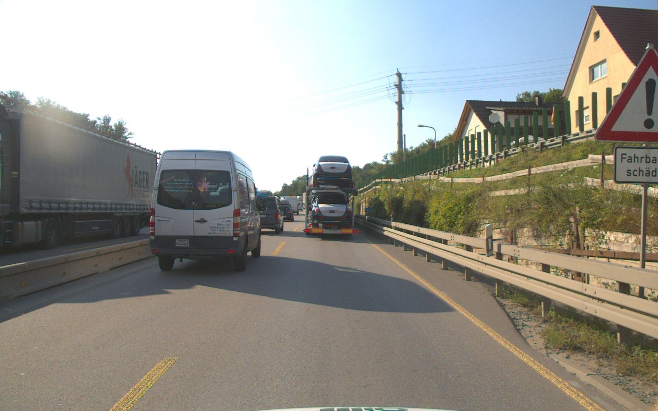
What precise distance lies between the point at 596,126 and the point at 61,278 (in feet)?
125

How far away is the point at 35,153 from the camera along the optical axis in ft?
54.7

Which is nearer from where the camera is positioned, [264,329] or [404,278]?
[264,329]

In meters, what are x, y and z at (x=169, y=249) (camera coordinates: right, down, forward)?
(-3.32, 0.90, 11.15)

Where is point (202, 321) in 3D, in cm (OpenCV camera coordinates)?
(-177, 151, 739)

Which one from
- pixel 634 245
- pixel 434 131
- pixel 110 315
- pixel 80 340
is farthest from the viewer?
pixel 434 131

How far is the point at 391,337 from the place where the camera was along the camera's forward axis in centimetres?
661

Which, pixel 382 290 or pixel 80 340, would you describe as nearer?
pixel 80 340

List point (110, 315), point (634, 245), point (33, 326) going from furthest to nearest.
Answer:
point (634, 245)
point (110, 315)
point (33, 326)

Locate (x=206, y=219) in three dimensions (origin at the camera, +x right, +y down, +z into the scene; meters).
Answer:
(-2.58, 0.34, 11.14)

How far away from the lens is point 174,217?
11096 millimetres

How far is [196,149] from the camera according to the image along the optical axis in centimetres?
1127

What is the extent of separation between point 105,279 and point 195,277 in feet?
5.81

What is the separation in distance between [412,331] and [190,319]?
116 inches

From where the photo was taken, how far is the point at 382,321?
754 centimetres

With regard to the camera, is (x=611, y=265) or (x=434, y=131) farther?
(x=434, y=131)

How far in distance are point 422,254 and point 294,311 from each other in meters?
10.8

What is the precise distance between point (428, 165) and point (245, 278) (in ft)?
77.0

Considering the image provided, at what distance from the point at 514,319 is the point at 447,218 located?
1149cm

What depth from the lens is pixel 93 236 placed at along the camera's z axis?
21216 millimetres

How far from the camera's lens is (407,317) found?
25.6 ft

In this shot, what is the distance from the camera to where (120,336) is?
650 centimetres

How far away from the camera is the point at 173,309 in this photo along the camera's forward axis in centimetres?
809
